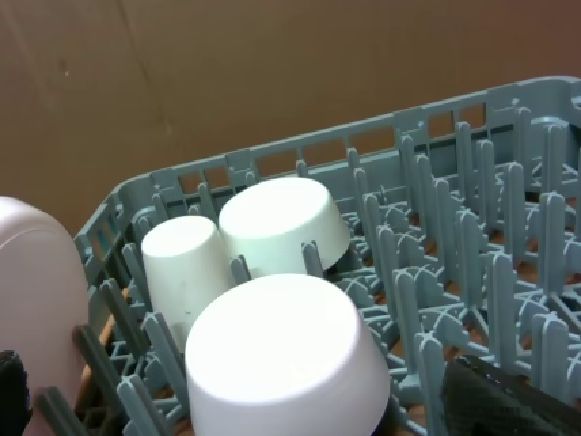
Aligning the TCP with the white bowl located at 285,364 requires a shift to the right.
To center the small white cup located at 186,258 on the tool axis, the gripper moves 3 cm to the left and 8 cm down.
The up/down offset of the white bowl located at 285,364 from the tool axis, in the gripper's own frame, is 8 cm down.
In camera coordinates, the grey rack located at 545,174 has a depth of 41 cm.
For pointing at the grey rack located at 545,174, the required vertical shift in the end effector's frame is down.
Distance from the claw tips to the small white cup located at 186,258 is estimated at 21 cm.
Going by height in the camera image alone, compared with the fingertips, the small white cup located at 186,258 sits higher.
